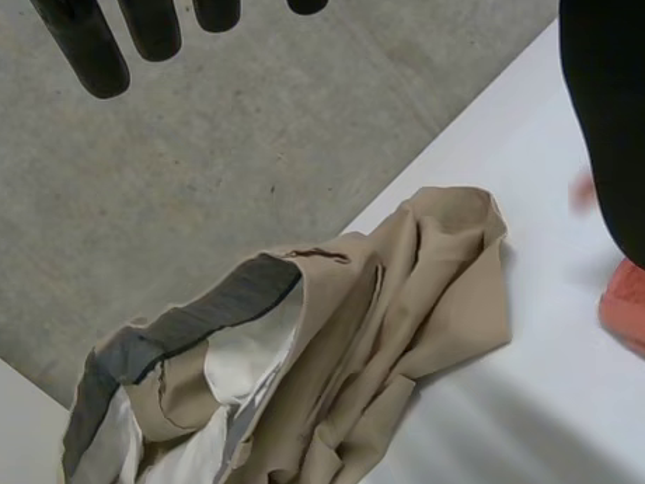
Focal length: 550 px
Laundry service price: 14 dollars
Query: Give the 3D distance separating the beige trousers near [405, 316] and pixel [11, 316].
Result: 501 mm.
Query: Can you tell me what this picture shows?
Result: A crumpled pair of beige trousers lies on a white surface above a grey concrete floor, with black gripper fingers at the top and something red at the right edge.
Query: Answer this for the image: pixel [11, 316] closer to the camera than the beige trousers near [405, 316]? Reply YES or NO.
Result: NO.
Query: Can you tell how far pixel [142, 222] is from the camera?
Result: 647 mm.
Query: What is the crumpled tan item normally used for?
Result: It is normally worn as clothing on the lower body.
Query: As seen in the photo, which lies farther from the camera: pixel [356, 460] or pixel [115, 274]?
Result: Pixel [115, 274].
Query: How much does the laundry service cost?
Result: The laundry service costs 14 dollars.
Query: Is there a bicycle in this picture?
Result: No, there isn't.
